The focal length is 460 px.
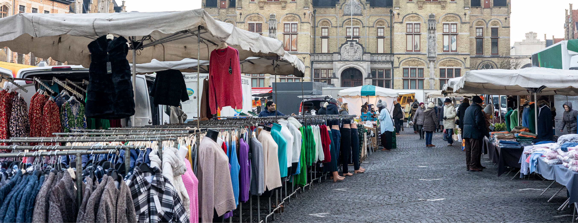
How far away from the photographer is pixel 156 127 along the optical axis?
16.1 feet

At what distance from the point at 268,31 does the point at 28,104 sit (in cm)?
3006

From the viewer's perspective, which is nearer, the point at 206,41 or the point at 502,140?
the point at 206,41

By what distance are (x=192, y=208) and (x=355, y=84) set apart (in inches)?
1346

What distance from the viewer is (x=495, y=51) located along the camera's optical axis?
126 ft

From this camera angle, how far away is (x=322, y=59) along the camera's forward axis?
122ft

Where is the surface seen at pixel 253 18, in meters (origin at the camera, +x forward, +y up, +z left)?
(36.69, 7.46, 2.89)

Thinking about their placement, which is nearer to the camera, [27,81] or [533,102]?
[27,81]

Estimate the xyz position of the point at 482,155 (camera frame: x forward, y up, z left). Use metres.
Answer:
(12.94, -1.25, -5.46)

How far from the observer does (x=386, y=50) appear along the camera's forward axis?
124ft

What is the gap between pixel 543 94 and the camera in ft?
39.6

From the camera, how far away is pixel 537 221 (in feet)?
18.5

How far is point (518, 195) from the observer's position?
7.30m

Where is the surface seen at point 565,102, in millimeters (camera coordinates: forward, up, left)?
(13438, 273, -8124)

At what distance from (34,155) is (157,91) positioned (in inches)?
191

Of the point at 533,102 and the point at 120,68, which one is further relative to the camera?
the point at 533,102

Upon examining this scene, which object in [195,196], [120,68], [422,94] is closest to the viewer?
[195,196]

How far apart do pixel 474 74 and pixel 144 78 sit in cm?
607

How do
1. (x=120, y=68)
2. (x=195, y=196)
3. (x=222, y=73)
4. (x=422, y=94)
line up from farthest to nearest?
(x=422, y=94) → (x=222, y=73) → (x=120, y=68) → (x=195, y=196)

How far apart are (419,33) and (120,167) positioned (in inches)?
1434

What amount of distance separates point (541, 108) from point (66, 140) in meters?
8.46

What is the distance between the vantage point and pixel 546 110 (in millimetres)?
8695

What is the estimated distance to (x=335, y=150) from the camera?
905 centimetres
